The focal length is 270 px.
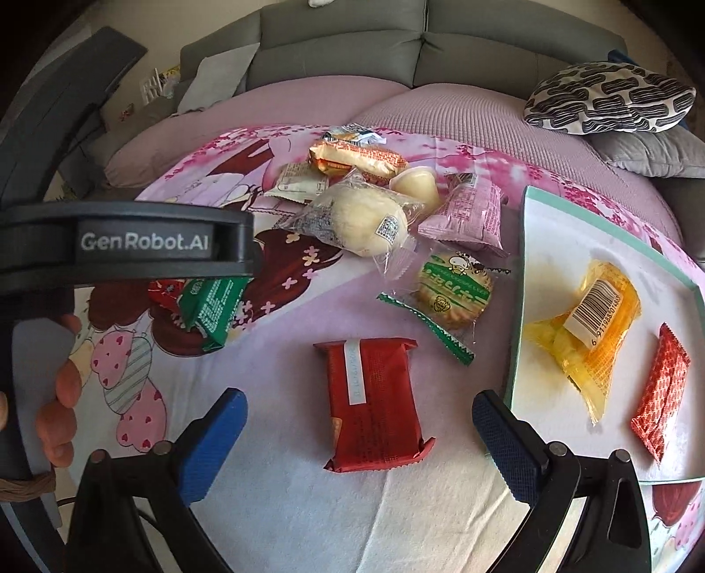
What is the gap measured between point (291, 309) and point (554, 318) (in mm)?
168

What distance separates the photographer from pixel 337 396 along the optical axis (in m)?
0.128

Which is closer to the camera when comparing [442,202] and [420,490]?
[420,490]

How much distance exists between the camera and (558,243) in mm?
195

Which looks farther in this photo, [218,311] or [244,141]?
[244,141]

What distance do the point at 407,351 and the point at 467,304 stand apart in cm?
4.5

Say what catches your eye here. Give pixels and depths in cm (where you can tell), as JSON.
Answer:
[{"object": "small red packet", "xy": [661, 388]}, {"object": "dark red wrapped pack", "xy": [375, 399], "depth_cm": 12.4}, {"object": "yellow packet", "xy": [586, 326], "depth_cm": 10.8}, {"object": "white tray", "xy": [569, 225], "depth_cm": 19.8}, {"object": "patterned pillow", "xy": [608, 99]}, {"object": "pink pack", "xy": [472, 211], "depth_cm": 17.0}]

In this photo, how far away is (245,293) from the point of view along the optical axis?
197 mm

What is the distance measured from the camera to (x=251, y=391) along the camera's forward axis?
0.505ft

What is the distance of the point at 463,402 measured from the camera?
13.9cm

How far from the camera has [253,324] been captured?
0.590 feet

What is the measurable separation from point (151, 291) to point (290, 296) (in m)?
0.142

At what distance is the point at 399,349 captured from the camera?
0.135 m

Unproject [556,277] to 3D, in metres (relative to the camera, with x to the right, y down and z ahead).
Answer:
(0.160, -0.027, 0.175)

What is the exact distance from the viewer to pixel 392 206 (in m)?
0.174

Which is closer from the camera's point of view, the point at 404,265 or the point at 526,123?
the point at 404,265

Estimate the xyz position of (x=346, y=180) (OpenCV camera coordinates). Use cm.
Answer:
(-0.9, -10.1, 19.3)

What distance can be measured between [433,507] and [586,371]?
0.111m
